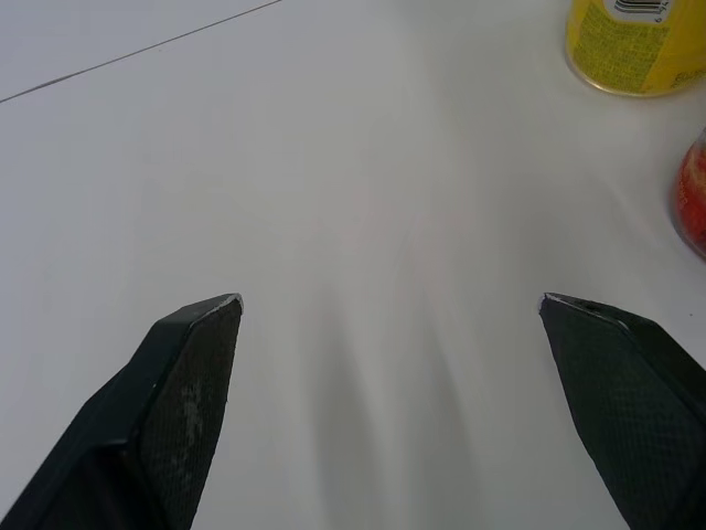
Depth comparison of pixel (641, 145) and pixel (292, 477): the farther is pixel (641, 145).
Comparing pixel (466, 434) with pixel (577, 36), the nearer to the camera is pixel (466, 434).
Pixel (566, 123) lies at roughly 18.1 centimeters from the camera.
